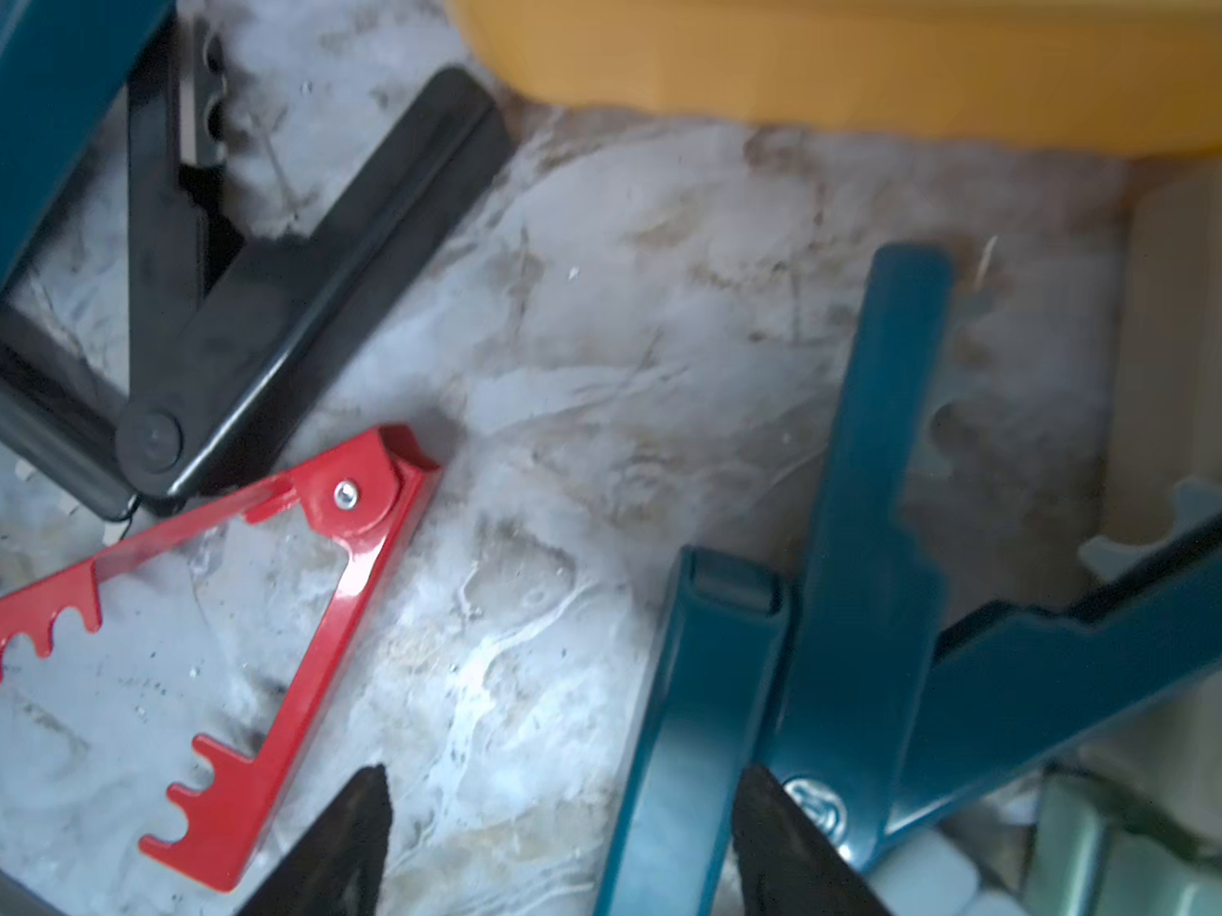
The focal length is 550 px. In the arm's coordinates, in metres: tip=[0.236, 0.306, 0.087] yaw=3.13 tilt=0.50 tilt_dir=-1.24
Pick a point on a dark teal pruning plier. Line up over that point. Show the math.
Dark teal pruning plier: at (691, 743)
Going straight down, the gripper lands at: (609, 665)
Offset right in the picture ~ 0.023 m
Offset up in the picture ~ -0.006 m
Picture right, in the arm's axes = (cos(yaw), sin(yaw)) = (cos(3.13), sin(3.13)) = (-1.000, 0.012)
Picture up, in the arm's axes = (-sin(yaw), cos(yaw)) = (-0.012, -1.000)
Move = offset right * picture right + offset up * picture up = 0.023 * (-1.000, 0.012) + (-0.006) * (-0.012, -1.000) = (-0.023, 0.006) m
New position = tip + move = (0.236, 0.306) + (-0.023, 0.006) = (0.213, 0.312) m
Length of the move = sqrt((-0.023)**2 + 0.006**2) = 0.024 m
Already lined up (within 0.02 m)? 0.024 >= 0.02, so no
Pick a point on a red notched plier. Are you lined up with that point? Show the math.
Red notched plier: at (347, 499)
Going straight down, the gripper lands at: (609, 665)
Offset right in the picture ~ -0.069 m
Offset up in the picture ~ 0.047 m
Picture right, in the arm's axes = (cos(yaw), sin(yaw)) = (cos(3.13), sin(3.13)) = (-1.000, 0.012)
Picture up, in the arm's axes = (-sin(yaw), cos(yaw)) = (-0.012, -1.000)
Move = offset right * picture right + offset up * picture up = -0.069 * (-1.000, 0.012) + 0.047 * (-0.012, -1.000) = (0.068, -0.048) m
New position = tip + move = (0.236, 0.306) + (0.068, -0.048) = (0.304, 0.258) m
Length of the move = sqrt(0.068**2 + (-0.048)**2) = 0.083 m
Lined up (within 0.02 m)? 0.083 >= 0.02, so no
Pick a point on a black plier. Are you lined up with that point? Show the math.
Black plier: at (267, 312)
Going straight down, the gripper lands at: (609, 665)
Offset right in the picture ~ -0.092 m
Offset up in the picture ~ 0.095 m
Picture right, in the arm's axes = (cos(yaw), sin(yaw)) = (cos(3.13), sin(3.13)) = (-1.000, 0.012)
Picture up, in the arm's axes = (-sin(yaw), cos(yaw)) = (-0.012, -1.000)
Move = offset right * picture right + offset up * picture up = -0.092 * (-1.000, 0.012) + 0.095 * (-0.012, -1.000) = (0.091, -0.096) m
New position = tip + move = (0.236, 0.306) + (0.091, -0.096) = (0.327, 0.210) m
Length of the move = sqrt(0.091**2 + (-0.096)**2) = 0.132 m
Lined up (within 0.02 m)? 0.132 >= 0.02, so no
